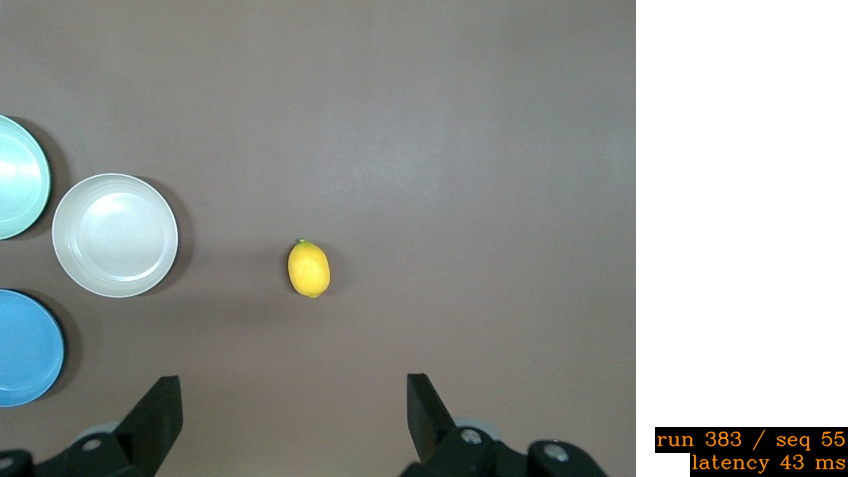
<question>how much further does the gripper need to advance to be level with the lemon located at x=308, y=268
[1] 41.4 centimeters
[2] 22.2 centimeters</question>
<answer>[1]</answer>
